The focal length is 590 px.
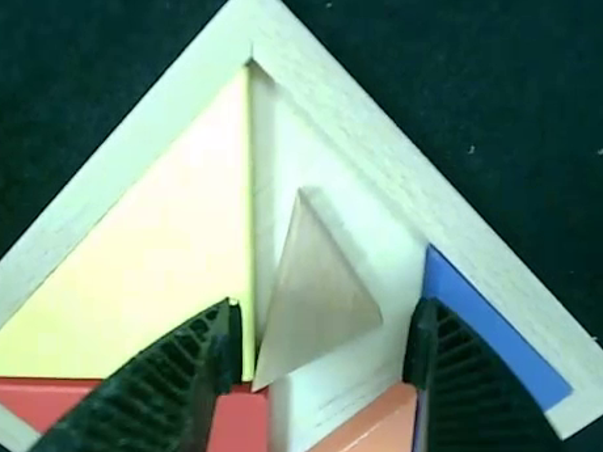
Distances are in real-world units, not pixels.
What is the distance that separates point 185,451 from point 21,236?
68 mm

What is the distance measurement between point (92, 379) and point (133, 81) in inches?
2.85

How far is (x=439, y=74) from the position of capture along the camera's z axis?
122 millimetres

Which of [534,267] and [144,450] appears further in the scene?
[534,267]

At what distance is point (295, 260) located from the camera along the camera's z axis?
13.4 cm

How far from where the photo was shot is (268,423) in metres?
0.144

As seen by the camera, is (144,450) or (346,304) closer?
(144,450)

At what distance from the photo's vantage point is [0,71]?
0.395 ft

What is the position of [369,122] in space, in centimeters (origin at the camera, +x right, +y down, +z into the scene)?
(1.4, -2.1, 12.4)

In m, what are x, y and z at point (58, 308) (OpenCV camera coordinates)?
(-0.057, 0.019, 0.137)

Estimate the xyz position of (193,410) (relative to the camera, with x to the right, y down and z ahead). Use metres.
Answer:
(-0.018, 0.031, 0.098)

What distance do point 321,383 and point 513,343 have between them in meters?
0.047

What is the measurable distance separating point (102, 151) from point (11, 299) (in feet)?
0.142

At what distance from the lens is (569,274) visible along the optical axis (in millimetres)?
138

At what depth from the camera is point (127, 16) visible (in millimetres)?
117

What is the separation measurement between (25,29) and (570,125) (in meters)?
0.112

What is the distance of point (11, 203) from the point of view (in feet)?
0.427

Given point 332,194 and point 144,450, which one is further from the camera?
point 332,194

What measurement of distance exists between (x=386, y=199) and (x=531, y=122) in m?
0.033

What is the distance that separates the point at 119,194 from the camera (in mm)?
128

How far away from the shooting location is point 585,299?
141 mm
